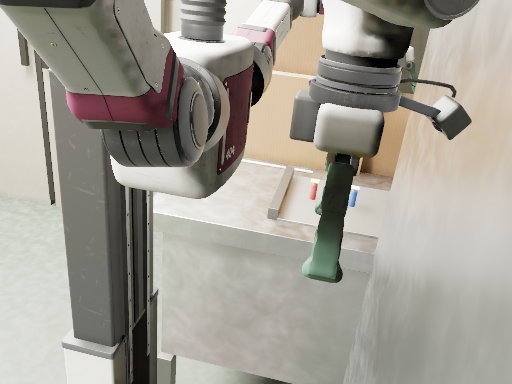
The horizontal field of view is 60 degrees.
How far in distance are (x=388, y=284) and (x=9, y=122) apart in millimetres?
2851

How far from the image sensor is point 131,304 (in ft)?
2.774

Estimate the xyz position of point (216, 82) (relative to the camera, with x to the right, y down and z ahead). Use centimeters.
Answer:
(-4.6, -12.9, 51.6)

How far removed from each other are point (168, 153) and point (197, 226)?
0.761m

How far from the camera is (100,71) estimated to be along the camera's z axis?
32.1 centimetres

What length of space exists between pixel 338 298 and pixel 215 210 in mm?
422

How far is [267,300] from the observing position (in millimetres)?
1278

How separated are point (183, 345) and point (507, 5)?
1.295m

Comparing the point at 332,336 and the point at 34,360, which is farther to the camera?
the point at 34,360

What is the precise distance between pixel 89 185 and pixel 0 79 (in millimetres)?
2574

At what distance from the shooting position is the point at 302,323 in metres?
1.284

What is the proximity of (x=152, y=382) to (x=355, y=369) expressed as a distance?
47.7cm

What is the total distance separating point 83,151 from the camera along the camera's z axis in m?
0.651

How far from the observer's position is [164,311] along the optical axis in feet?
4.520

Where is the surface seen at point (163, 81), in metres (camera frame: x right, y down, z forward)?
(-0.079, -0.095, 0.377)

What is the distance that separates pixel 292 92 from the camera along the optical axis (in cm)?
151.8

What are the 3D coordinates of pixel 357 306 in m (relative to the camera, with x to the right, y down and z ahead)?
(0.282, 0.319, 1.222)

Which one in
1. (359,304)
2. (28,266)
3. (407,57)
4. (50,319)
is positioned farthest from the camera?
(28,266)

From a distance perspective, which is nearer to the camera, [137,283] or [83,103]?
[83,103]

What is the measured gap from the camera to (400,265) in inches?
27.50

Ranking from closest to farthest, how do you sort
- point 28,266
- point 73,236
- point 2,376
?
1. point 73,236
2. point 2,376
3. point 28,266

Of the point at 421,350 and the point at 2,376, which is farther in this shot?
the point at 2,376

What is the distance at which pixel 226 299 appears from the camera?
1308mm
